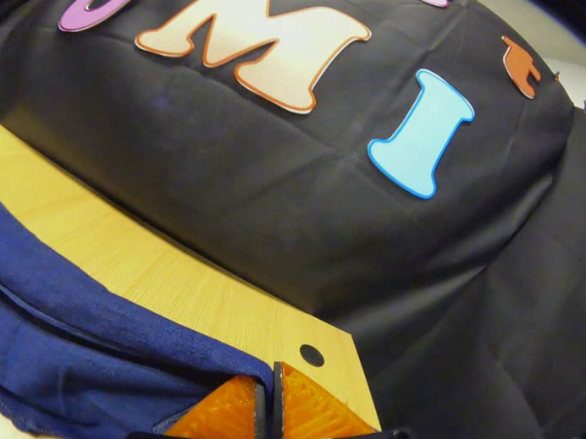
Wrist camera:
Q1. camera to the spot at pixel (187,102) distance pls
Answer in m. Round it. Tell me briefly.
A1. About 0.35 meters from the camera.

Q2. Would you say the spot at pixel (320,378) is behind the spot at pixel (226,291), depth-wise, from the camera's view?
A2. no

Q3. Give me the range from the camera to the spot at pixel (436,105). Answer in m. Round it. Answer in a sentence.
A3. The depth is 0.41 meters.

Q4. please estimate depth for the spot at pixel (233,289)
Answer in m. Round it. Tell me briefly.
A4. 0.45 meters, roughly.

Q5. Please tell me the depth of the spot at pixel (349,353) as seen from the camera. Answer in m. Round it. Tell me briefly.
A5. Roughly 0.49 meters from the viewpoint.

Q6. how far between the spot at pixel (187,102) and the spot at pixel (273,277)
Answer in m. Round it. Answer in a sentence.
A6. I'd say 0.37 meters.

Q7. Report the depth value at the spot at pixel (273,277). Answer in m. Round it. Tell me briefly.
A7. 0.49 meters, roughly.

